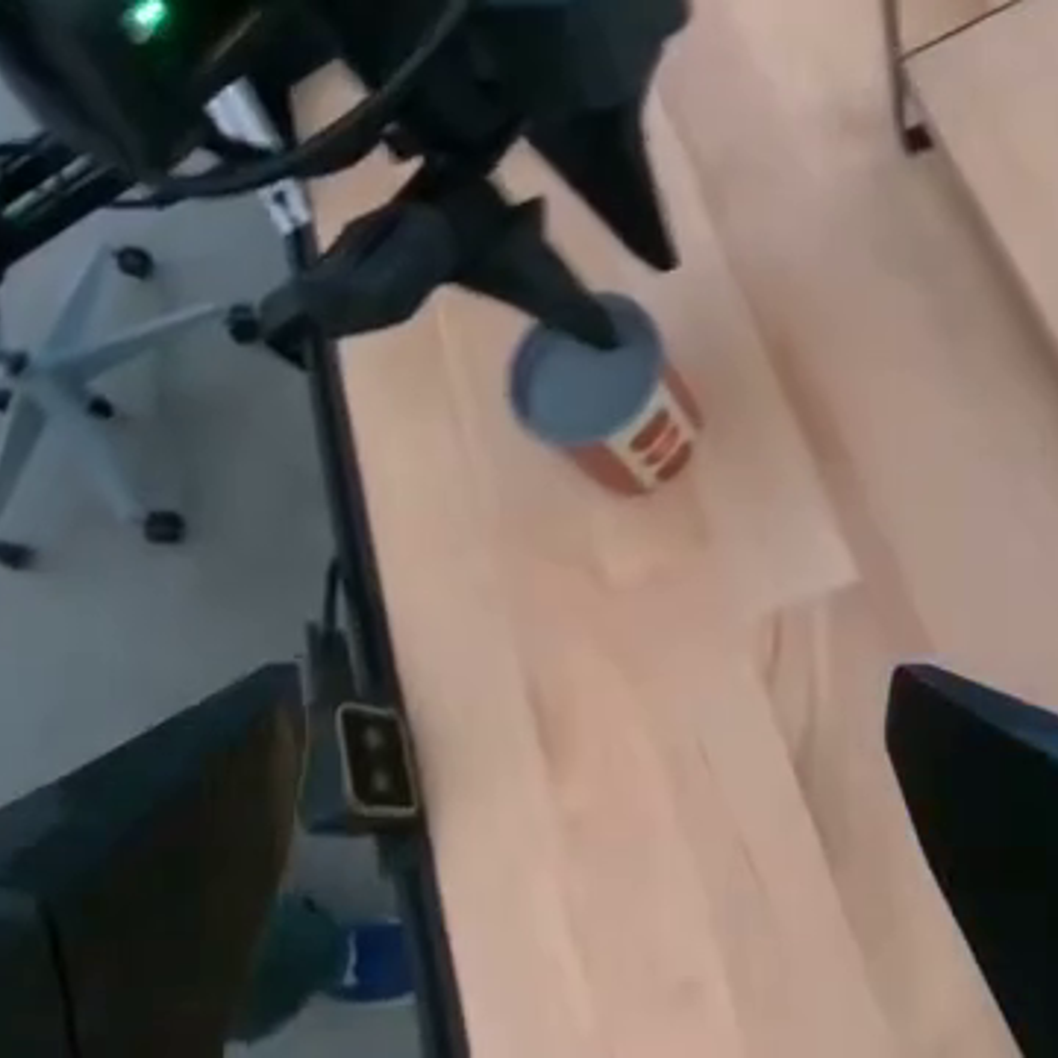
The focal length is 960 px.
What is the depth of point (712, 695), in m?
0.360
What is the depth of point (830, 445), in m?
0.370
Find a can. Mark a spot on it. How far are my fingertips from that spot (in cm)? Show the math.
Where the fingertips would meet: pixel (611, 699), depth ≈ 10.9 cm
Can: pixel (603, 409), depth ≈ 35.4 cm
Ahead = object depth - fingertip depth = 35.4 - 10.9 = 24.5 cm
Right of the fingertips ≈ 2.1 cm
Down from the fingertips ≈ -6.5 cm
Straight-line distance = √(ahead² + right² + down²) = √(24.5² + 2.1² + (-6.5)²) = 25.4 cm
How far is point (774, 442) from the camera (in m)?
0.380
